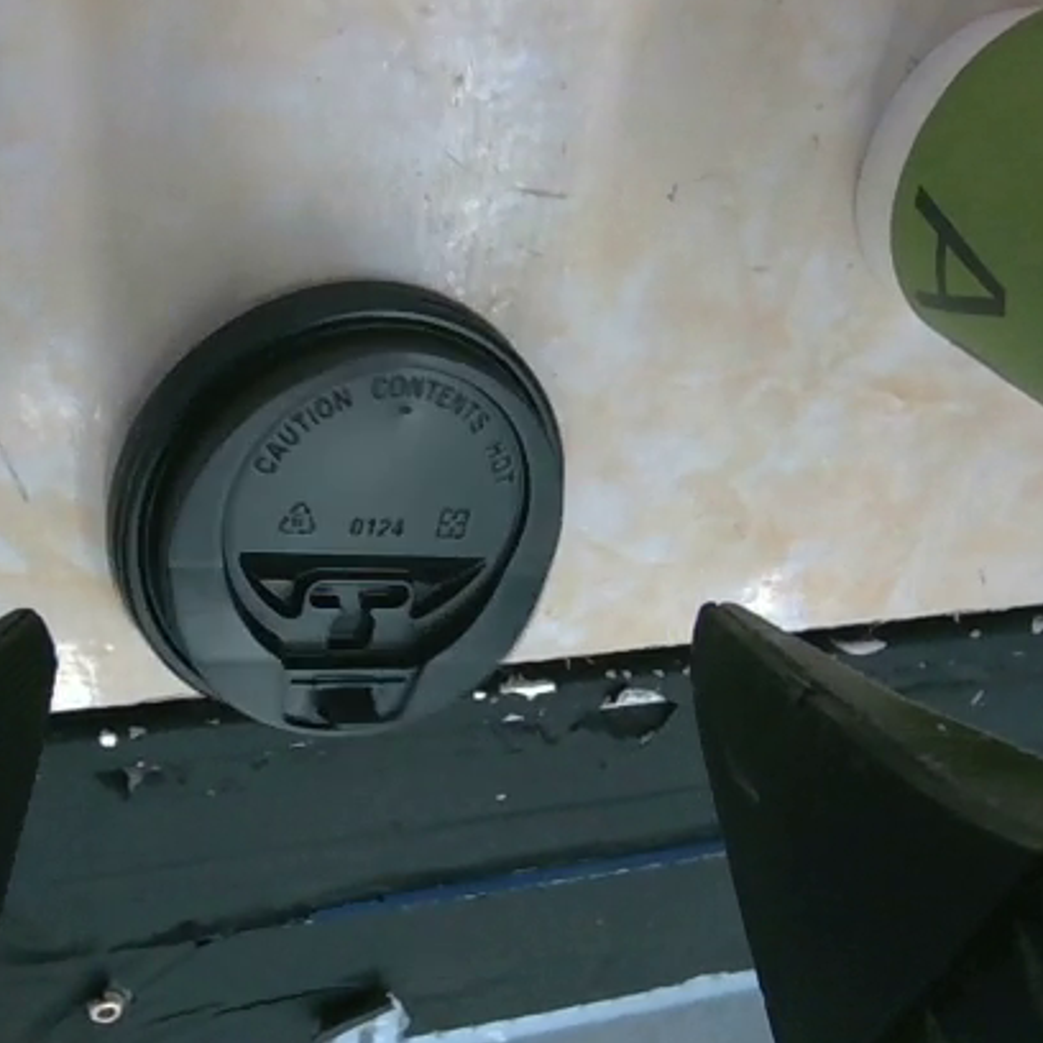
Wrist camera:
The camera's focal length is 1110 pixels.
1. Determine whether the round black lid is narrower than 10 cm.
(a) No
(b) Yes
(b)
